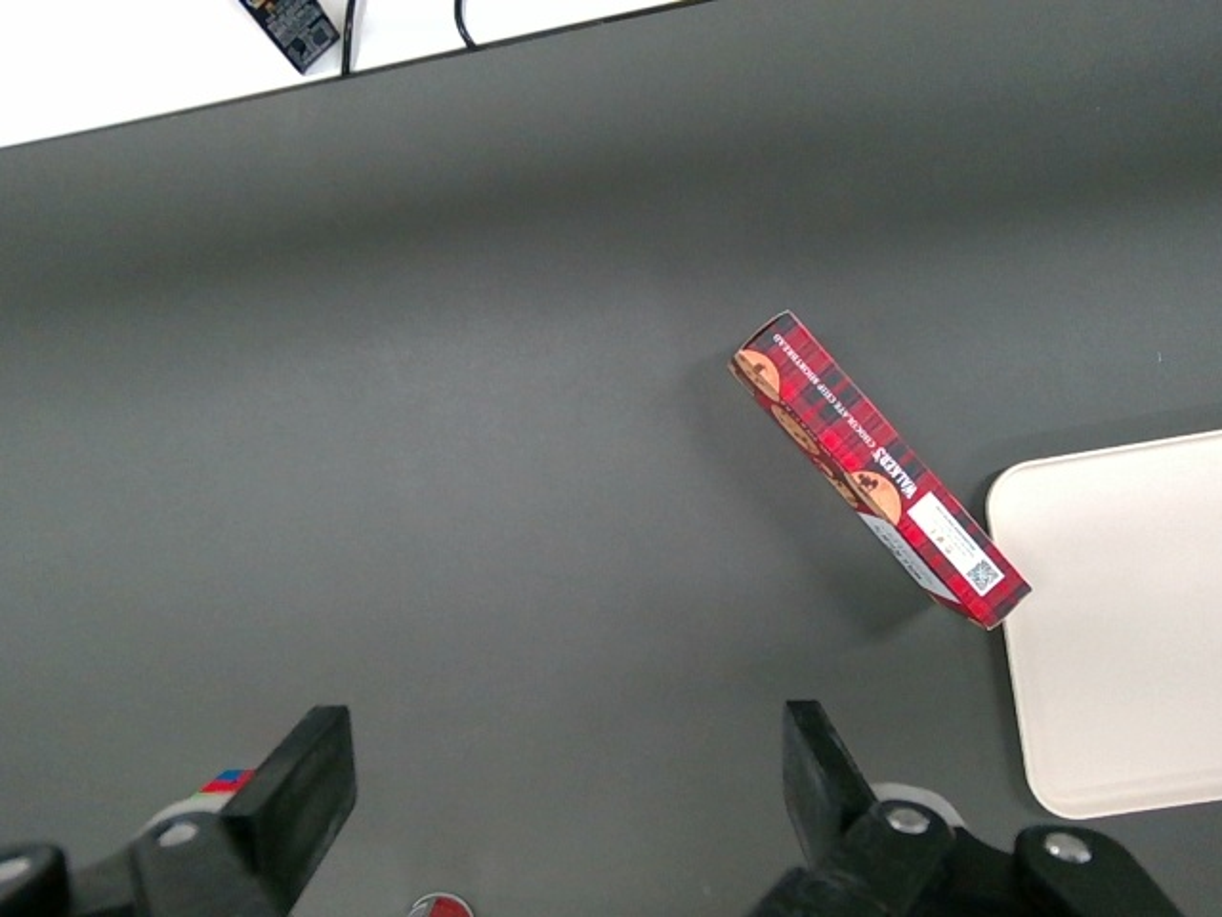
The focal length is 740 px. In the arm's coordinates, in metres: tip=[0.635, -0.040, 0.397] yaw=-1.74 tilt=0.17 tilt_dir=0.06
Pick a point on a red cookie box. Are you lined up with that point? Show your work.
Red cookie box: pixel (879, 469)
Where the gripper would land: (618, 538)
Error right in the image ≈ 0.163 m
Error up in the image ≈ 0.050 m
Image right, in the arm's axes = (cos(yaw), sin(yaw)) = (cos(-1.74), sin(-1.74)) = (-0.168, -0.986)
Image up, in the arm's axes = (-sin(yaw), cos(yaw)) = (0.986, -0.168)
Move = error right × image right + error up × image up = 0.163 × (-0.168, -0.986) + 0.050 × (0.986, -0.168) = (0.022, -0.169) m
Target = tip + move = (0.635, -0.040) + (0.022, -0.169) = (0.657, -0.209) m
Length of the move = √(0.022² + (-0.169)²) = 0.170 m
Lined up (within 0.02 m)? 0.170 ≥ 0.02, so no
